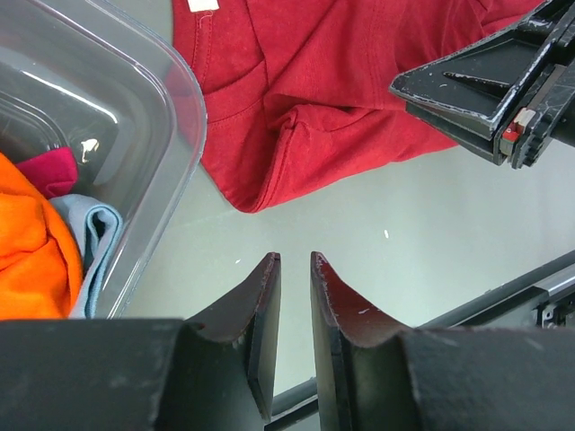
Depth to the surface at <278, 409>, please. about 0.336 m
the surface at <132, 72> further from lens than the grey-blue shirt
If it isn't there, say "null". no
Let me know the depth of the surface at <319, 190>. about 0.295 m
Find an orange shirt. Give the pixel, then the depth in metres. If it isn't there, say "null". <31, 242>, 0.175 m
